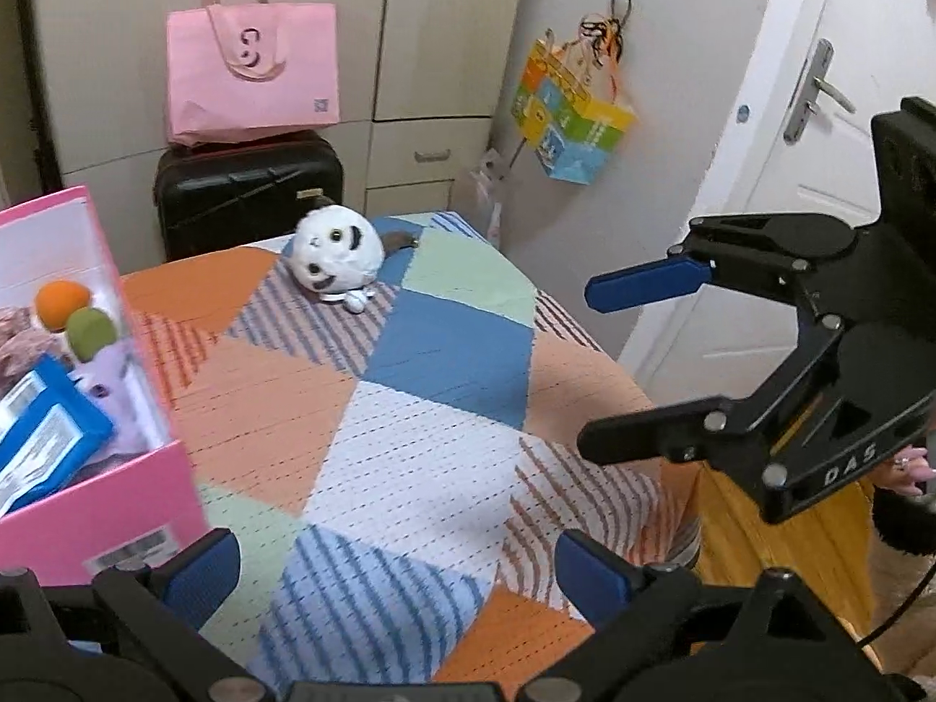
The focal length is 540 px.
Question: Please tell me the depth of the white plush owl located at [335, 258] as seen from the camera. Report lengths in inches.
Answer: 16.2 inches

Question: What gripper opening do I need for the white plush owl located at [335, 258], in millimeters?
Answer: 75 millimeters

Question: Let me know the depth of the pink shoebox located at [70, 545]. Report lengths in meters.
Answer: 0.207 meters

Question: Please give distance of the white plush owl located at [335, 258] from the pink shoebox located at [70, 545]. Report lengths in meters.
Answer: 0.291 meters

